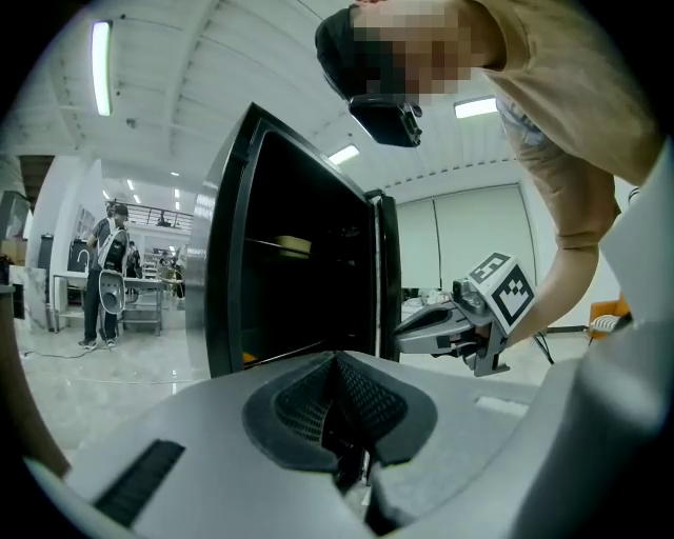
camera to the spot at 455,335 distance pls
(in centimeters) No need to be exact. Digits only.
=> 16
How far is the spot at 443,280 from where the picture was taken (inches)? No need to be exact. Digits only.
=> 110
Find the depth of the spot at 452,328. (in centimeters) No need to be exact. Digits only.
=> 16
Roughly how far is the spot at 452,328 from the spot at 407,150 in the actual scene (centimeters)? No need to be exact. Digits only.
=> 294
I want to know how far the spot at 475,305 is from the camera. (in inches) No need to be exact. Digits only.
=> 6
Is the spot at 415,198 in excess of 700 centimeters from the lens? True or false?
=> false
